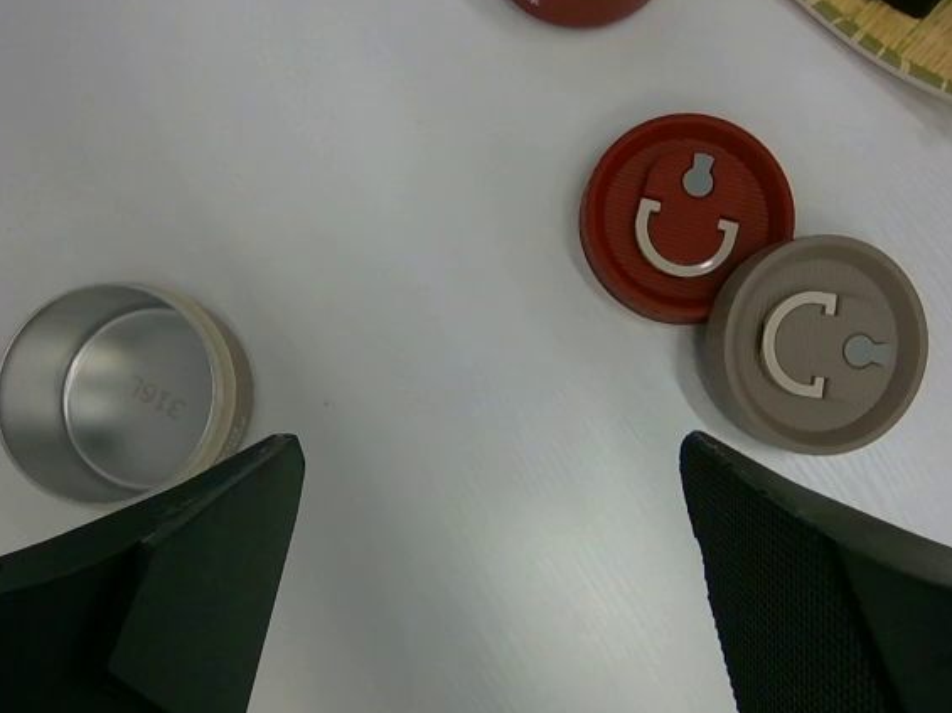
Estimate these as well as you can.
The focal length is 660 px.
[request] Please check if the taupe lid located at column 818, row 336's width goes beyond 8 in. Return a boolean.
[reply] false
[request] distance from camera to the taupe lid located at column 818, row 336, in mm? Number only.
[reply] 340
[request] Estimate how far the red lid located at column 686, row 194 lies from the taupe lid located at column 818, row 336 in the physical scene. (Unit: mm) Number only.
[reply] 102
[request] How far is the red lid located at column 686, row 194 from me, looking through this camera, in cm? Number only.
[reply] 36.1
